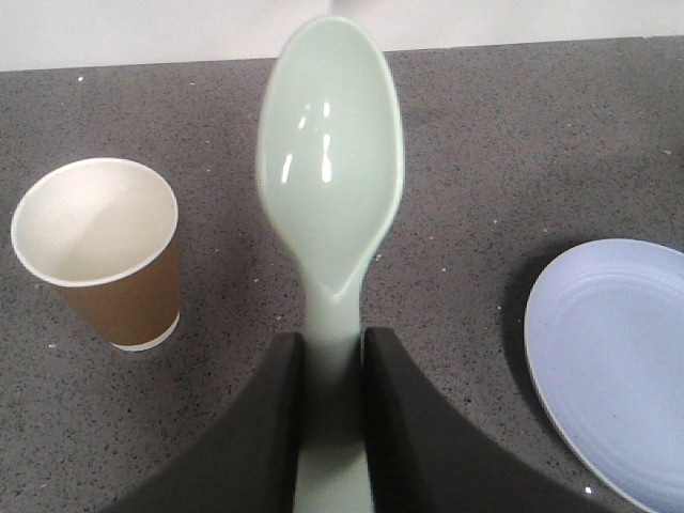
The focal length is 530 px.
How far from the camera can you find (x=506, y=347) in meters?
0.422

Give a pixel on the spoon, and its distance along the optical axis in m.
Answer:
[330,182], 0.121 m

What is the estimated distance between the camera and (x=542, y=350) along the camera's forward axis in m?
0.406

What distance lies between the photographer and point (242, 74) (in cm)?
57.0

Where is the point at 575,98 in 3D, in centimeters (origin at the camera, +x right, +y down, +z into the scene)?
(27.9, -15.1, 60.4)

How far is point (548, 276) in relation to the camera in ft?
1.413

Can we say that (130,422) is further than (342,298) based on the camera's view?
Yes

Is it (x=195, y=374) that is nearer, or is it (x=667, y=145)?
(x=195, y=374)

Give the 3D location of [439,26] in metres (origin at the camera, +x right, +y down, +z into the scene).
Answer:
(0.125, -0.236, 0.607)

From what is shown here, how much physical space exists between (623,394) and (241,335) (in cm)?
29.5

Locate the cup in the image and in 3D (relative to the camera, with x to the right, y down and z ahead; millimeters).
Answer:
[102, 251], at (-151, 13, 350)

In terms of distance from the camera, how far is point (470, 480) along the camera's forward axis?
0.213ft

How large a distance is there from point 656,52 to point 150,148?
62.4 centimetres

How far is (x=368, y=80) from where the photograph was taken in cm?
11.9

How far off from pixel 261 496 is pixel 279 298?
36.8 centimetres

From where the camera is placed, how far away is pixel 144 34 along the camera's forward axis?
53.8 centimetres

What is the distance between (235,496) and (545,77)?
0.653 m

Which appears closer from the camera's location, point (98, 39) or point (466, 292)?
point (466, 292)

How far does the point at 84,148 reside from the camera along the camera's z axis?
49.3cm
